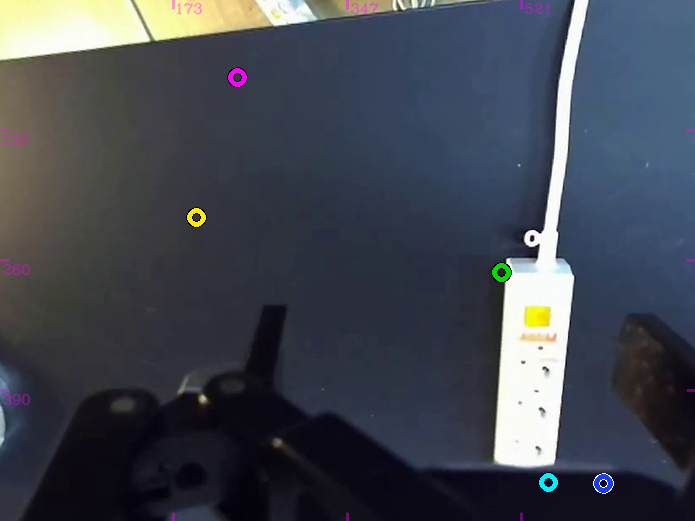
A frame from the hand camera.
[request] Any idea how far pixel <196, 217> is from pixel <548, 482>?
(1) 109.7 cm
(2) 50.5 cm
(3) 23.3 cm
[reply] 2
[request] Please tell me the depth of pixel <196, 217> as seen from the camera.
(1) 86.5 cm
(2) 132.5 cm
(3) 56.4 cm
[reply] 3
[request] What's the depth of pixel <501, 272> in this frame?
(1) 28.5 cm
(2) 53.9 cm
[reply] 2
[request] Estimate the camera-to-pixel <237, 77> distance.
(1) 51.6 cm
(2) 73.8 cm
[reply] 1
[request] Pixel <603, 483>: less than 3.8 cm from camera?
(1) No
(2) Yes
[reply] 1
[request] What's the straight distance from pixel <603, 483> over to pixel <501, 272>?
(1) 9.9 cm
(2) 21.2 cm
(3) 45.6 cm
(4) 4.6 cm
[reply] 3
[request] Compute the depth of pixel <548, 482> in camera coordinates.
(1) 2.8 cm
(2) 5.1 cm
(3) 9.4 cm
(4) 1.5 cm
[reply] 3
